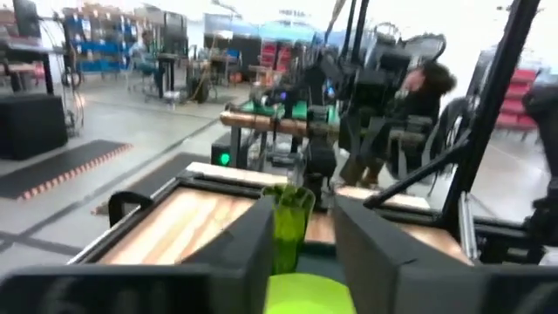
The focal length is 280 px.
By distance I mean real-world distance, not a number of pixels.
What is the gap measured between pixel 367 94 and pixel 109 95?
6.090m

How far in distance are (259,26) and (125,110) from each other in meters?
2.716

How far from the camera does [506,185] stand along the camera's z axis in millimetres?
3546

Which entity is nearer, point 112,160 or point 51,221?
point 51,221

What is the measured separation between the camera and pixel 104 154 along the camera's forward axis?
2950 mm

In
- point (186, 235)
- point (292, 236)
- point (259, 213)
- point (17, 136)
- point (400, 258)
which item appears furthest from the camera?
point (17, 136)

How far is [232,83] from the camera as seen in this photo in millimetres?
5436

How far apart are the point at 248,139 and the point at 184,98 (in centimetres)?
384.9

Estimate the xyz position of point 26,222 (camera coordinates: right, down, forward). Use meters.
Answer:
(-1.642, 0.410, 1.804)

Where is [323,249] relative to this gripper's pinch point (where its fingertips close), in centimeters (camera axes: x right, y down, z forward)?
(7.5, 16.4, 46.1)

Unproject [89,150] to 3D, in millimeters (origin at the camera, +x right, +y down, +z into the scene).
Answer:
(-2052, -95, 2999)

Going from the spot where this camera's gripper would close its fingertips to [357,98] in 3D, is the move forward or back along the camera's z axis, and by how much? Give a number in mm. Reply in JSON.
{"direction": "forward", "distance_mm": 319}

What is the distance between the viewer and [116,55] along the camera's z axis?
5.164 m

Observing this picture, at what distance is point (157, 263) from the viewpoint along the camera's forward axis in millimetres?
502

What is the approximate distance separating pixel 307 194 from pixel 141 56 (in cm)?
588.7

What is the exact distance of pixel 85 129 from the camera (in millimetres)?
3580

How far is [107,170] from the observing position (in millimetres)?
2624

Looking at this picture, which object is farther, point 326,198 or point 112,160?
point 112,160

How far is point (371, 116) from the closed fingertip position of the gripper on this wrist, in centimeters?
34.7

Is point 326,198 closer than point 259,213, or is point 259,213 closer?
point 259,213

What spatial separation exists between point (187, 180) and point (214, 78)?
5.014 m

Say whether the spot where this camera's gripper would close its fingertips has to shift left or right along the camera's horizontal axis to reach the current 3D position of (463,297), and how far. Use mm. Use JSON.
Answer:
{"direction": "right", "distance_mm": 17}

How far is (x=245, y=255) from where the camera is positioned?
0.200ft

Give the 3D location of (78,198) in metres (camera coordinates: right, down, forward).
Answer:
(-1.550, 0.300, 2.145)

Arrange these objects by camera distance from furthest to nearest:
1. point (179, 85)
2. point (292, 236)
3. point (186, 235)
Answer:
point (179, 85) > point (186, 235) > point (292, 236)

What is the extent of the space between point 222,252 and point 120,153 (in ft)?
11.347

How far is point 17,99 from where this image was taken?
254.4 centimetres
